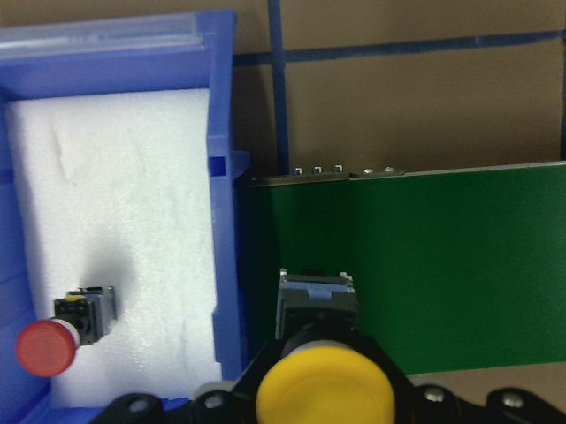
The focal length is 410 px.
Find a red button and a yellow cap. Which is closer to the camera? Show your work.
Red button: pixel (46, 348), depth ≈ 26.0 cm
Yellow cap: pixel (327, 384), depth ≈ 12.2 cm
Depths: 12.2 < 26.0
Closer to the camera: yellow cap
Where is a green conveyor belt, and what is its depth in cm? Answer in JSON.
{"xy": [453, 256], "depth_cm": 29.3}
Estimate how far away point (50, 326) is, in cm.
25.9
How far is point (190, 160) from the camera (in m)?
0.32
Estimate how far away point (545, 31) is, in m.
0.34
